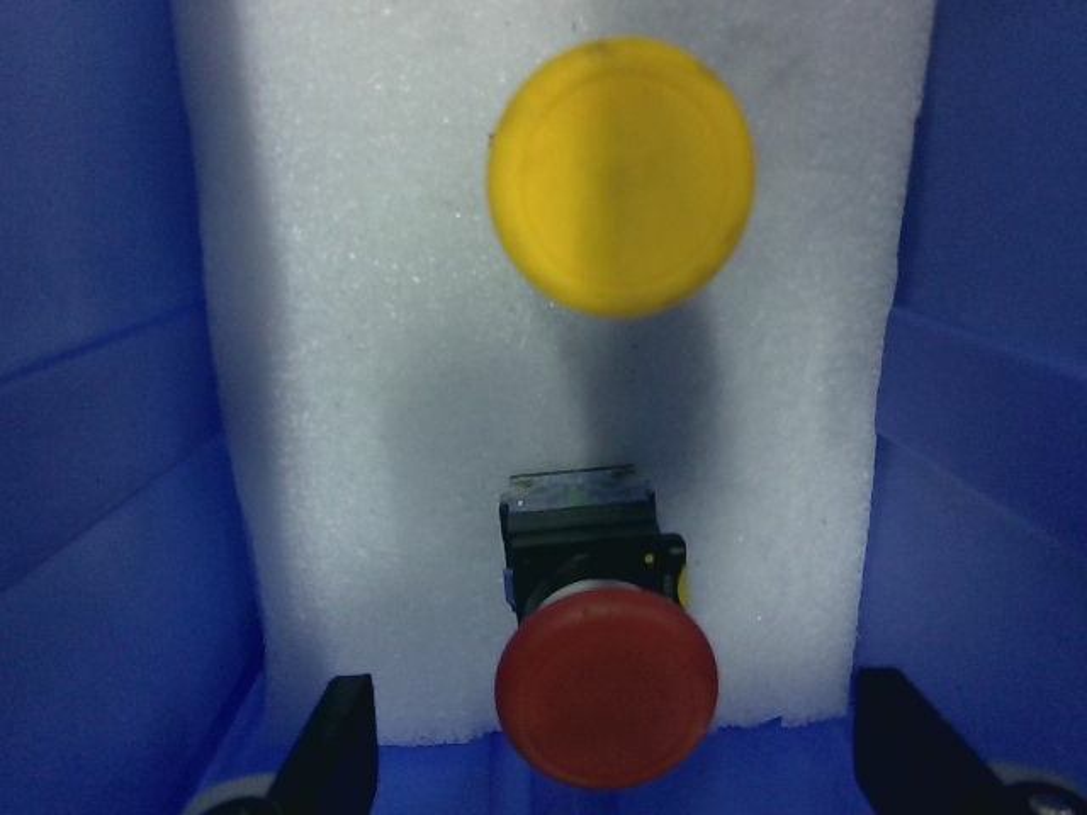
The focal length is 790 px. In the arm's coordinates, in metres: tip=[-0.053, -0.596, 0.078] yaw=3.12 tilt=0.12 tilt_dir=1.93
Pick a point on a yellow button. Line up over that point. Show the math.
Yellow button: at (620, 175)
Spot straight below the gripper: (609, 692)
Gap right in the picture ≈ -0.001 m
Gap up in the picture ≈ 0.099 m
Picture right, in the arm's axes = (cos(yaw), sin(yaw)) = (cos(3.12), sin(3.12)) = (-1.000, 0.022)
Picture up, in the arm's axes = (-sin(yaw), cos(yaw)) = (-0.022, -1.000)
Move = gap right · picture right + gap up · picture up = -0.001 · (-1.000, 0.022) + 0.099 · (-0.022, -1.000) = (-0.001, -0.099) m
New position = tip + move = (-0.053, -0.596) + (-0.001, -0.099) = (-0.054, -0.695) m
Length of the move = √((-0.001)² + (-0.099)²) = 0.099 m
Lined up before moving (within 0.02 m)? 0.099 ≥ 0.02, so no
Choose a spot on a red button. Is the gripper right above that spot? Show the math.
Red button: at (607, 685)
Spot straight below the gripper: (609, 692)
Gap right in the picture ≈ -0.003 m
Gap up in the picture ≈ 0.018 m
Picture right, in the arm's axes = (cos(yaw), sin(yaw)) = (cos(3.12), sin(3.12)) = (-1.000, 0.022)
Picture up, in the arm's axes = (-sin(yaw), cos(yaw)) = (-0.022, -1.000)
Move = gap right · picture right + gap up · picture up = -0.003 · (-1.000, 0.022) + 0.018 · (-0.022, -1.000) = (0.003, -0.018) m
New position = tip + move = (-0.053, -0.596) + (0.003, -0.018) = (-0.050, -0.614) m
Length of the move = √(0.003² + (-0.018)²) = 0.018 m
Lined up (within 0.02 m)? 0.018 < 0.02, so yes
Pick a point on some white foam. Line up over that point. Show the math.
White foam: at (342, 427)
Spot straight below the gripper: (609, 692)
Gap right in the picture ≈ -0.061 m
Gap up in the picture ≈ 0.046 m
Picture right, in the arm's axes = (cos(yaw), sin(yaw)) = (cos(3.12), sin(3.12)) = (-1.000, 0.022)
Picture up, in the arm's axes = (-sin(yaw), cos(yaw)) = (-0.022, -1.000)
Move = gap right · picture right + gap up · picture up = -0.061 · (-1.000, 0.022) + 0.046 · (-0.022, -1.000) = (0.060, -0.047) m
New position = tip + move = (-0.053, -0.596) + (0.060, -0.047) = (0.007, -0.643) m
Length of the move = √(0.060² + (-0.047)²) = 0.076 m
Lined up before moving (within 0.02 m)? 0.076 ≥ 0.02, so no
